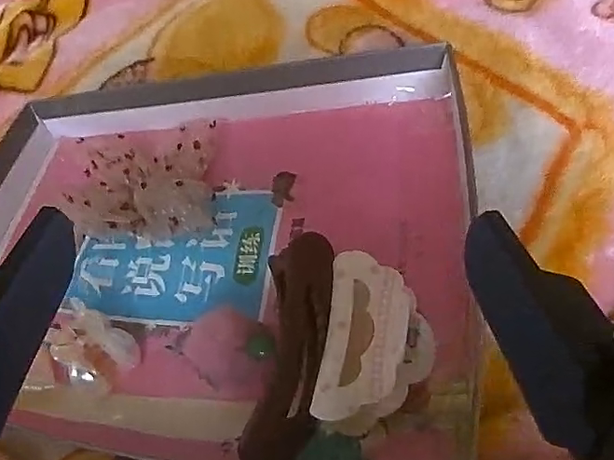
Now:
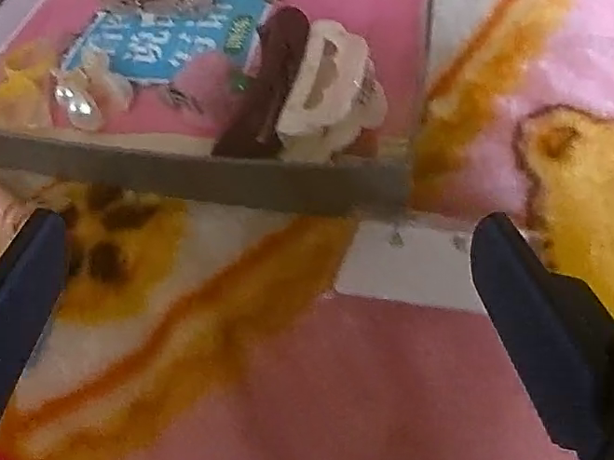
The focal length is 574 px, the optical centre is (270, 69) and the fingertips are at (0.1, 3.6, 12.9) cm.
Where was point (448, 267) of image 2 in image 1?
out of view
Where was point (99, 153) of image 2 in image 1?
[112, 434]
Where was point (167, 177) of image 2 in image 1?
out of view
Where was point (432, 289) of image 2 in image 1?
out of view
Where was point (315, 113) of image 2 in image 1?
[354, 390]
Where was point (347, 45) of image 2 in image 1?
[382, 284]
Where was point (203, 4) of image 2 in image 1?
[202, 227]
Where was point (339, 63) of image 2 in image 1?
[375, 314]
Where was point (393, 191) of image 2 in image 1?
out of view
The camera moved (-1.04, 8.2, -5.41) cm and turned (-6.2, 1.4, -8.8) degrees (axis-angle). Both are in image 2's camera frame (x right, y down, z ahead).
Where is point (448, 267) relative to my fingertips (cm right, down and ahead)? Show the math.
Match in image 1: out of view, so can't triangulate
Depth ≈ 20.0 cm
Right of the camera ≈ 6.7 cm
Down from the camera ≈ 7.5 cm
Offset = (right, down, depth) - fingertips = (6.7, 7.5, 20.0) - (0.1, 3.6, 12.9) = (6.6, 3.9, 7.1) cm
Between the fingers? no
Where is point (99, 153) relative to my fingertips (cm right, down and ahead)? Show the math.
Match in image 1: (112, 434)
Lens distortion: too large to triangulate
Depth ≈ 25.3 cm
Right of the camera ≈ -7.9 cm
Down from the camera ≈ 3.9 cm
Offset = (right, down, depth) - fingertips = (-7.9, 3.9, 25.3) - (0.1, 3.6, 12.9) = (-8.0, 0.3, 12.4) cm
Between the fingers? no
